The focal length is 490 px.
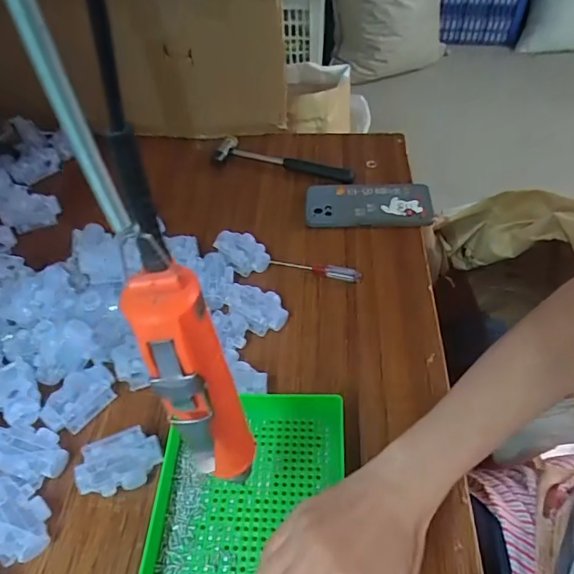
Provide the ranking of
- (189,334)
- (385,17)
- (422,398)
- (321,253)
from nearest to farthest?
(189,334), (422,398), (321,253), (385,17)

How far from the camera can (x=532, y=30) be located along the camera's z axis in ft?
6.550

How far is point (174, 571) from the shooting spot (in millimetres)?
365

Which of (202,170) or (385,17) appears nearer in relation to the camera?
(202,170)

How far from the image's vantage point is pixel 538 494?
0.479 metres

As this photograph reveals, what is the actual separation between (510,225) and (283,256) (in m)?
0.389

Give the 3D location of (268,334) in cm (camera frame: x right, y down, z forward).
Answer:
(-2.0, 5.1, 51.7)

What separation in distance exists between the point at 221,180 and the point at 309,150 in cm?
15.7

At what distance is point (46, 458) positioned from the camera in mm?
418

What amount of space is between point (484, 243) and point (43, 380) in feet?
2.167

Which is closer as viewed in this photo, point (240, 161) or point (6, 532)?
point (6, 532)

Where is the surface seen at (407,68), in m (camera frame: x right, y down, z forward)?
(0.512, -0.929, 2.069)

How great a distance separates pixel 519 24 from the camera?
2.027m

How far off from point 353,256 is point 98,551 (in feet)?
1.276

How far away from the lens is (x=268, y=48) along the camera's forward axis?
72.3cm

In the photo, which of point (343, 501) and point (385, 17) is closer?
point (343, 501)

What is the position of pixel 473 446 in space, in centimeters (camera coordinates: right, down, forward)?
(12.9, 11.1, 33.7)

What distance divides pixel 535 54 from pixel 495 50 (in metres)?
0.159

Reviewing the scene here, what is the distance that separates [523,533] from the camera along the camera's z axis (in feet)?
1.485

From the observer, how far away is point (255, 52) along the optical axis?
0.732 meters

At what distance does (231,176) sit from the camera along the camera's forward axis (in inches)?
28.04

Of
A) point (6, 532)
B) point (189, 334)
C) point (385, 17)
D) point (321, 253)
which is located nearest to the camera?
point (189, 334)

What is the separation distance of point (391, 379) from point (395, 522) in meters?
0.188
